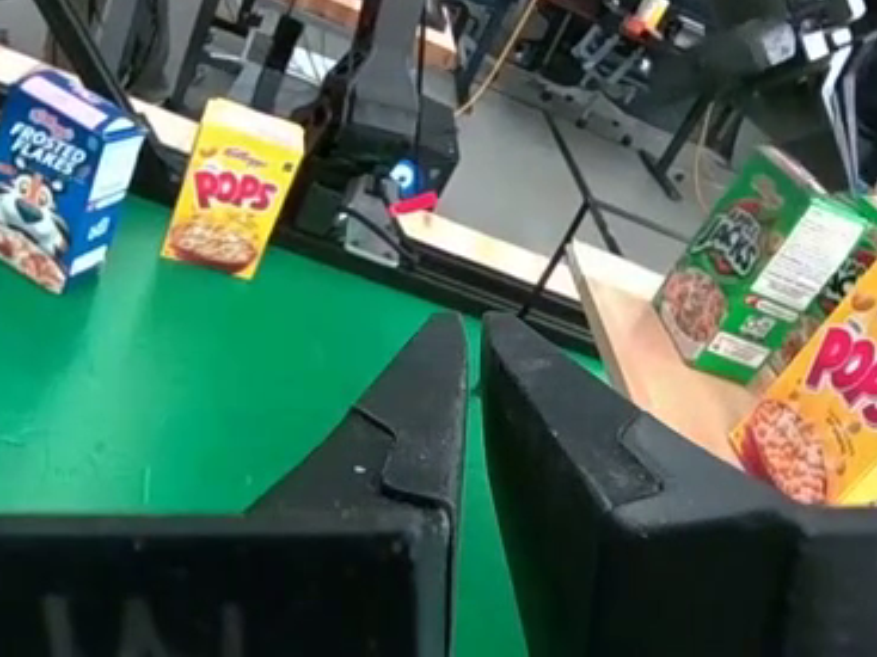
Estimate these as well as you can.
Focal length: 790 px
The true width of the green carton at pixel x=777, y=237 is 7.3 centimeters.
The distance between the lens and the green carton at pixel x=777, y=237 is 41.1 centimeters.
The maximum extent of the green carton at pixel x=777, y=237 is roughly 12.4 centimeters.
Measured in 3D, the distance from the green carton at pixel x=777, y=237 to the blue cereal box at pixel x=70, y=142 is 40.5 centimeters.
